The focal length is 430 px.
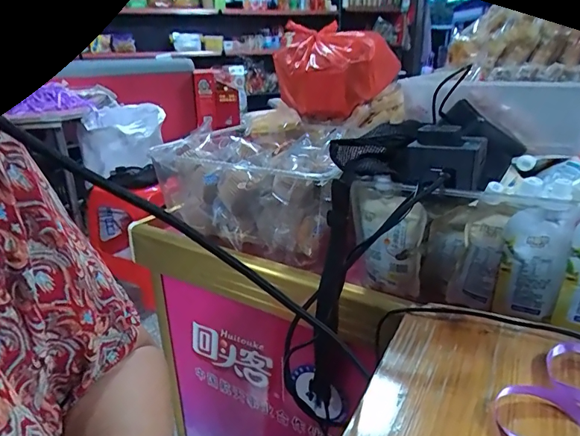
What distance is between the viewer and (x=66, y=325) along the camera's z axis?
0.792 ft

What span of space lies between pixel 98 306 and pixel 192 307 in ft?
1.405

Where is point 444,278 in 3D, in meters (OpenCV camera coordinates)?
(0.183, 0.072, 0.506)

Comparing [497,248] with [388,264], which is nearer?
[497,248]

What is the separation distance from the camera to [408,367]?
0.334m

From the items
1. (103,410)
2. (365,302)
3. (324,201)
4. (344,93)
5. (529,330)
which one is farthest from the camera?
(344,93)

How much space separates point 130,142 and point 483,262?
69.13 inches

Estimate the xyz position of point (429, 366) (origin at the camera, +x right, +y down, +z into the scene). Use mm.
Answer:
(109, 116, 335)

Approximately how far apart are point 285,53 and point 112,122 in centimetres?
137.3

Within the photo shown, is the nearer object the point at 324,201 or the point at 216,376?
the point at 324,201

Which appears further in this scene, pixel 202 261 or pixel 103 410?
pixel 202 261

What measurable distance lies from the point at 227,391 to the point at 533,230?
1.703ft

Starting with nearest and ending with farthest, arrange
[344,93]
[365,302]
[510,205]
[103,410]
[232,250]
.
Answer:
[103,410] < [510,205] < [365,302] < [232,250] < [344,93]

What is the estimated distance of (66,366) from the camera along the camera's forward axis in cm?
25.5

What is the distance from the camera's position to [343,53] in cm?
77.3

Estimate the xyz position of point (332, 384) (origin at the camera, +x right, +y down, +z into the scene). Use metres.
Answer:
(0.056, 0.217, 0.557)

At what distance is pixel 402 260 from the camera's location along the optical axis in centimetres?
49.1

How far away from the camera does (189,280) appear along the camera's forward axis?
2.170 ft

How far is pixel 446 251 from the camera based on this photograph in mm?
481

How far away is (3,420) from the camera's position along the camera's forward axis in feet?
0.598

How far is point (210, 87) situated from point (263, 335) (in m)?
2.058

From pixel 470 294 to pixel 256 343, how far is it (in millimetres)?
305

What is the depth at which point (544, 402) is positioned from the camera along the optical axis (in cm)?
29.1
